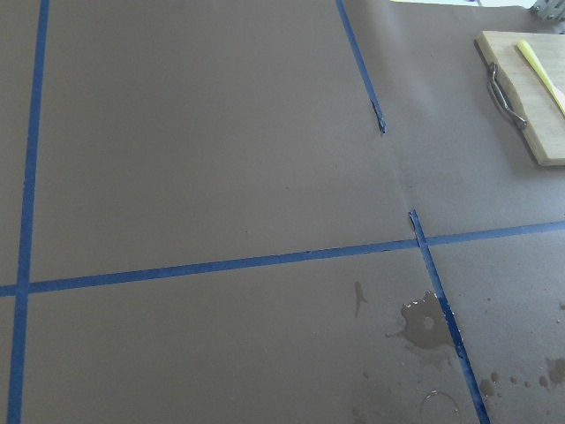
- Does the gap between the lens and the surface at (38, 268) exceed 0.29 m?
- yes
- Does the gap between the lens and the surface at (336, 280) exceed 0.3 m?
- yes
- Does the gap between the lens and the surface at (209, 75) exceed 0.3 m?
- yes
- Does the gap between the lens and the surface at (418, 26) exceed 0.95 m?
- no
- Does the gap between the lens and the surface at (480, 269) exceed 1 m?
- no
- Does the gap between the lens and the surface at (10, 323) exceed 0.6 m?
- no
